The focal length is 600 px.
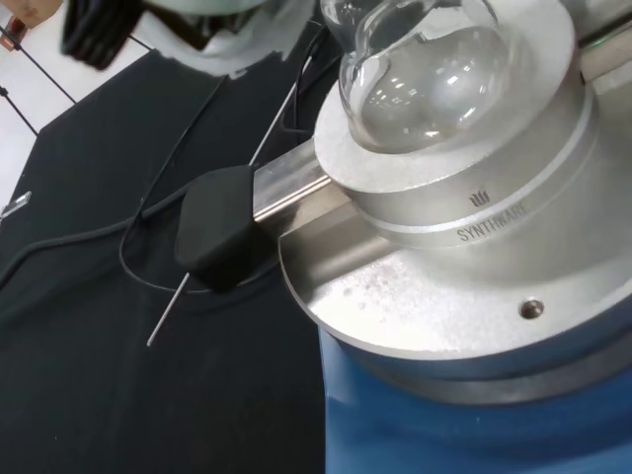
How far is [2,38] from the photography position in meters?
4.156

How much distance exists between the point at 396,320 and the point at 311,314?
1.23 inches

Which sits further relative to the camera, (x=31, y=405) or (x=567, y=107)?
(x=31, y=405)

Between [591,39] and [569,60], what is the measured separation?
0.016 m

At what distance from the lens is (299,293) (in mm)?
193

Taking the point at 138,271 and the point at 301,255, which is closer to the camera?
the point at 301,255

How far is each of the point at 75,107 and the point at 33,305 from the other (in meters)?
0.322

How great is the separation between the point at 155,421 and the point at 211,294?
0.080 metres

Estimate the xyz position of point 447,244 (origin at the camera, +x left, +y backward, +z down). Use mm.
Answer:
(-36, -167, 2)

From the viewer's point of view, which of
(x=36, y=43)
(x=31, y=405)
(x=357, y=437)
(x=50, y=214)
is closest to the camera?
(x=357, y=437)

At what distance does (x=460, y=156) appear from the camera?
0.150 meters

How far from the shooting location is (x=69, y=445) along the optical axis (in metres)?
0.362

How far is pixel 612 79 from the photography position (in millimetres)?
168

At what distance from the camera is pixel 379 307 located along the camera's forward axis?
171 millimetres

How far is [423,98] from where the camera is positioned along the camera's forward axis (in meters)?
0.161

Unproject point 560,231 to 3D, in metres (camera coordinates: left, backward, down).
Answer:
(-0.061, -0.155, -0.002)

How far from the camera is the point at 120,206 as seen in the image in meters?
0.510

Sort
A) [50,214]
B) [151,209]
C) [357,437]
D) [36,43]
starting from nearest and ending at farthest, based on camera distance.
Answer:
1. [357,437]
2. [151,209]
3. [50,214]
4. [36,43]

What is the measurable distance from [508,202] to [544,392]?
0.052m

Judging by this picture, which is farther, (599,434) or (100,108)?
(100,108)

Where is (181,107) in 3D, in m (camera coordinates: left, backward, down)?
(0.128, -0.562, -0.122)

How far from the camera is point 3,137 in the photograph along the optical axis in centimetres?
328.2

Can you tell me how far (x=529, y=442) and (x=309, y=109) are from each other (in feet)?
1.037
